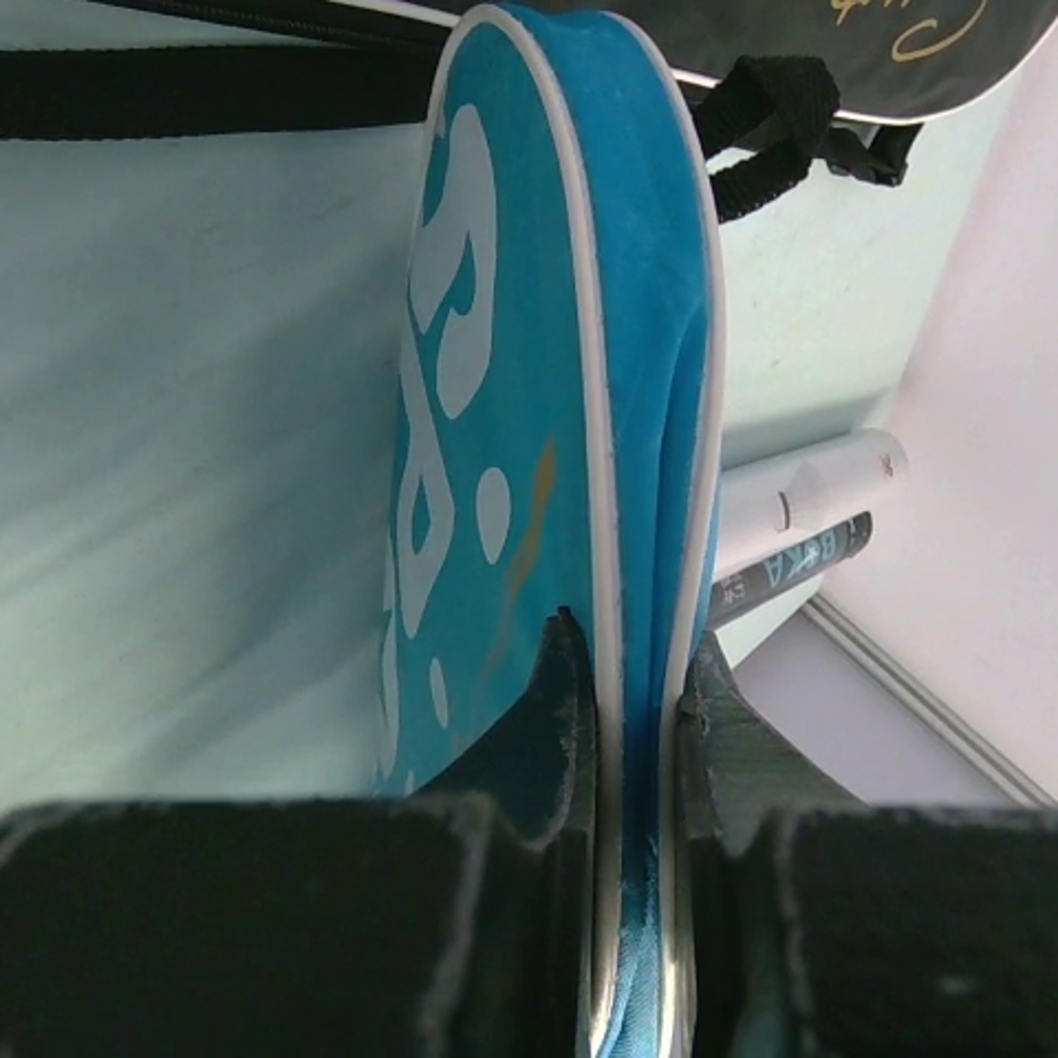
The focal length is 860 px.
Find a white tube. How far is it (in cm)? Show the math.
Pixel: (787, 497)
Edge pixels: (782, 455), (817, 532)
Size in pixels = sqrt((817 - 782)**2 + (532 - 455)**2) = 85 px
Real size ~ 6.1 cm
Distance from the camera = focal length * real size / size in pixels = 860 * 6.1 / 85 = 61.7 cm
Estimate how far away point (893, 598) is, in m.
1.001
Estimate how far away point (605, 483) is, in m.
0.114
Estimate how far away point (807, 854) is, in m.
0.033
